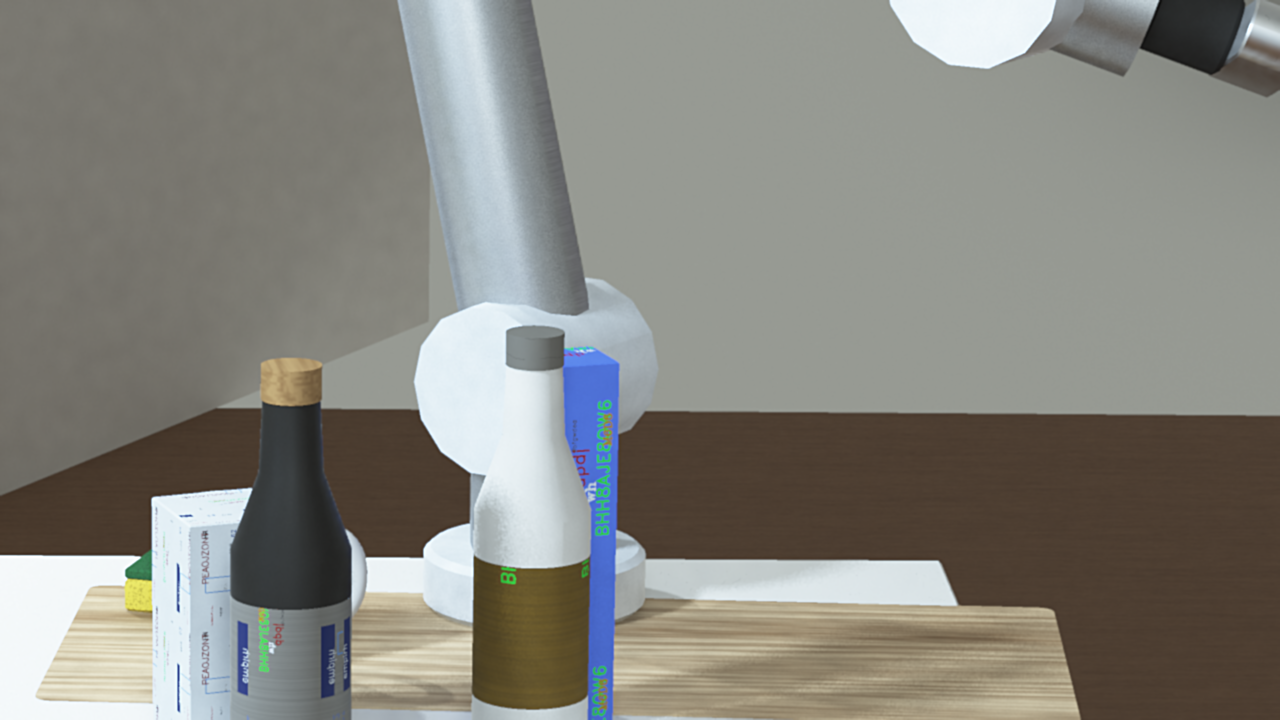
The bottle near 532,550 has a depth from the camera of 7.5 feet.
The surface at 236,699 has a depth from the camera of 7.3 feet.
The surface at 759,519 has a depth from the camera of 21.2 feet.
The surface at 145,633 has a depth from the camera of 8.4 feet.
